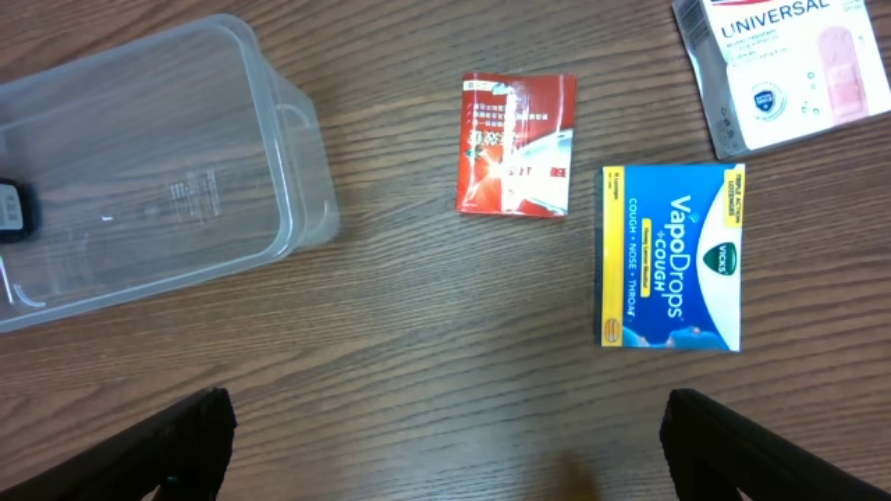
[INFO] the red box seen at (x=518, y=109) width, estimated: 3 in
